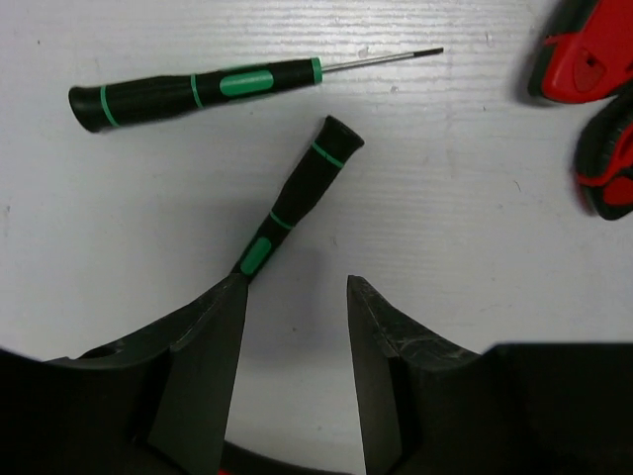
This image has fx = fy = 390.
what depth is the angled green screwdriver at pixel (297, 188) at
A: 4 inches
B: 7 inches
B
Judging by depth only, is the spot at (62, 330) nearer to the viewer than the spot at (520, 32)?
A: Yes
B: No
B
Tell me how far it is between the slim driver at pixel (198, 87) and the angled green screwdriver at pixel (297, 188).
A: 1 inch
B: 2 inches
B
